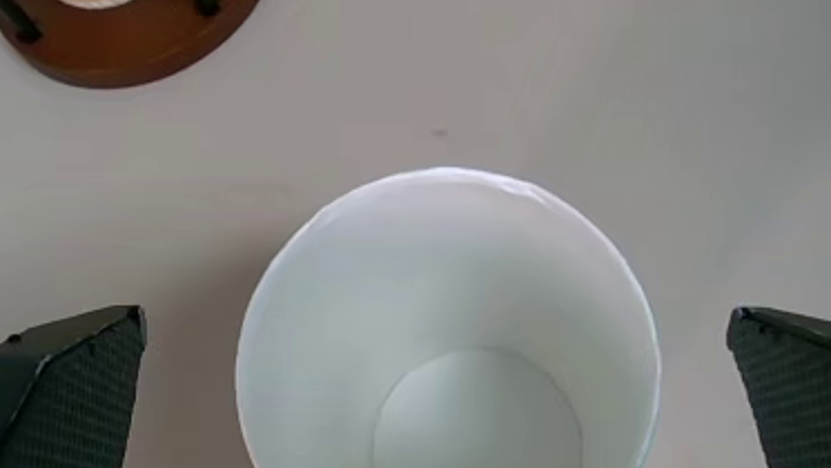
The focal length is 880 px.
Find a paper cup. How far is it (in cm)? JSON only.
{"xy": [446, 353], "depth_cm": 23.3}
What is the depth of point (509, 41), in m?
0.276
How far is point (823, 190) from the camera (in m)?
0.243
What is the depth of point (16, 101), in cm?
30.4
